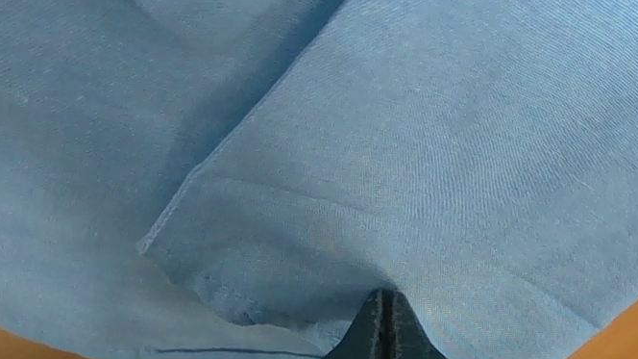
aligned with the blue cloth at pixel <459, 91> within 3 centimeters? No.
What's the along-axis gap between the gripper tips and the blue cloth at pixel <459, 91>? Around 1.1 centimeters.
